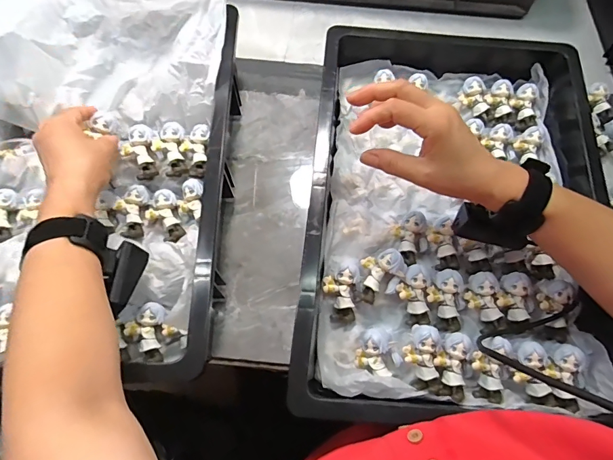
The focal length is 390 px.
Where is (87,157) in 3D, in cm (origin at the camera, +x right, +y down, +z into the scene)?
(-19.5, -6.4, 36.7)

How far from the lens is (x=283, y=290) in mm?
431

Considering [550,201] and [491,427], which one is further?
[550,201]

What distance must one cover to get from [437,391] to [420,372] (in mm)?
26

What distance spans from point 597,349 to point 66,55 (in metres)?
0.64

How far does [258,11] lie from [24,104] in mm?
333

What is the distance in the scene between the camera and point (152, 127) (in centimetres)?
46.4

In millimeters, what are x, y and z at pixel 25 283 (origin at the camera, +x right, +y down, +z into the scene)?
(-202, 39, 297)

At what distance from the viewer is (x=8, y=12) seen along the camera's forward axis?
445 millimetres

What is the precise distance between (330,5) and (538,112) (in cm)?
33.7

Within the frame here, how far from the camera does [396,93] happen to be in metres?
0.32

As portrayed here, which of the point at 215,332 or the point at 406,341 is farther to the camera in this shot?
the point at 215,332

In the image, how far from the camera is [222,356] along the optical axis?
1.344 ft

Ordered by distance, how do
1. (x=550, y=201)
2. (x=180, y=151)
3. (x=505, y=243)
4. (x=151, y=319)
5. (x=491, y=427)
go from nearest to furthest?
(x=491, y=427) < (x=550, y=201) < (x=505, y=243) < (x=151, y=319) < (x=180, y=151)

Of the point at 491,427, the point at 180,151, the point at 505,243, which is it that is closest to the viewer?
the point at 491,427

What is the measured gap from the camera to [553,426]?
0.24m

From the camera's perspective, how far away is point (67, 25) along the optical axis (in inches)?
18.83

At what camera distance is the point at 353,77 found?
0.50 metres

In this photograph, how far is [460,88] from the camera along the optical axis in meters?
0.48

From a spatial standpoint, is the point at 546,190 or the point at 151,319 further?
the point at 151,319

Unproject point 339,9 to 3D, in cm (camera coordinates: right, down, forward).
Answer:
(5.1, -32.8, 58.5)

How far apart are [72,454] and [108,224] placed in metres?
0.27

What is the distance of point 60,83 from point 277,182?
0.871ft
